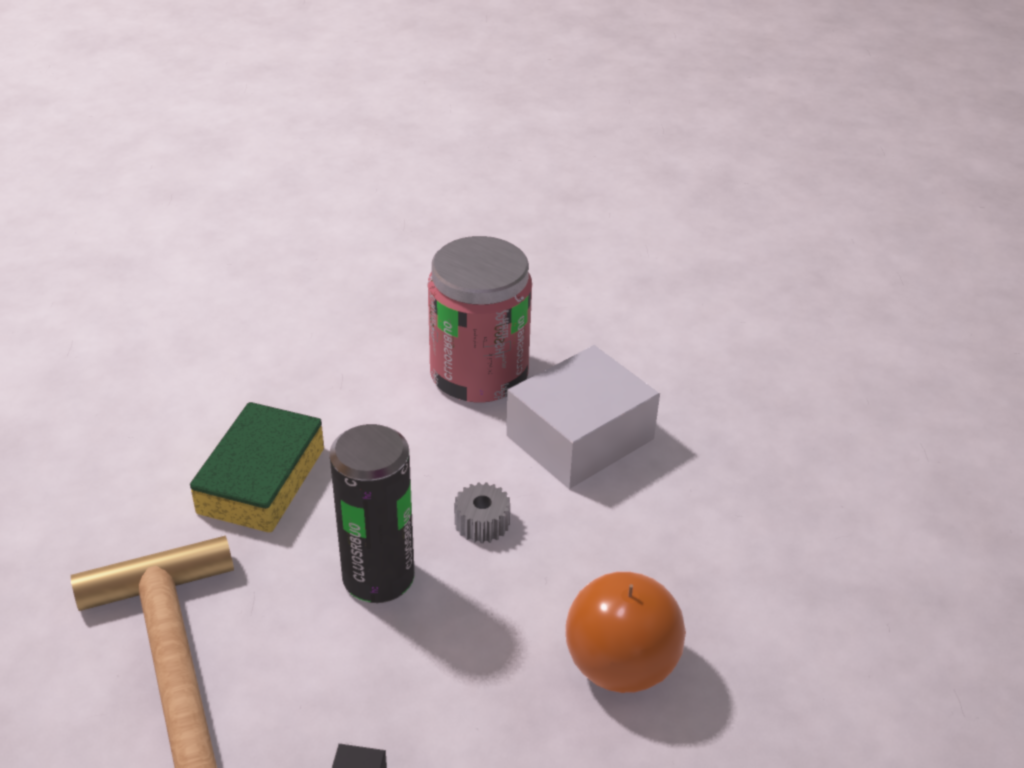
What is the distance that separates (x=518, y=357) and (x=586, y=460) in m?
0.116

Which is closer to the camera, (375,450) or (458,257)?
(375,450)

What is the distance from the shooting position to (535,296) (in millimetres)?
1174

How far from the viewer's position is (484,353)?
1.015 meters

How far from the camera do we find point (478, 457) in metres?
1.008

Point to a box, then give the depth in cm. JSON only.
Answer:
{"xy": [581, 415], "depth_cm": 97.2}

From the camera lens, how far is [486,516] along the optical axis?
0.928m

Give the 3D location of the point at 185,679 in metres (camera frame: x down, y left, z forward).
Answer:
(0.194, 0.214, 0.810)

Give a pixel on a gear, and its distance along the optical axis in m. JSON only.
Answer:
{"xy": [482, 512], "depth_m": 0.931}

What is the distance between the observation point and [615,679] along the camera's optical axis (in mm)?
803

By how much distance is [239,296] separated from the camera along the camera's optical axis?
3.816ft

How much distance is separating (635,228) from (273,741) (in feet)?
2.189

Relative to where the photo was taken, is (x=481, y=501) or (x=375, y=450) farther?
(x=481, y=501)

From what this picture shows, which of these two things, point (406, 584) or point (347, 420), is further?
point (347, 420)

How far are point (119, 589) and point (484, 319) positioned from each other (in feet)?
1.127

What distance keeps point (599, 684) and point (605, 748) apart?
0.041 metres

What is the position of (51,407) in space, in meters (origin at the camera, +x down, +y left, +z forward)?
(0.020, 0.388, 1.041)

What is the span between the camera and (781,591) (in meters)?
0.909

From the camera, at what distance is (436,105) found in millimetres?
1451
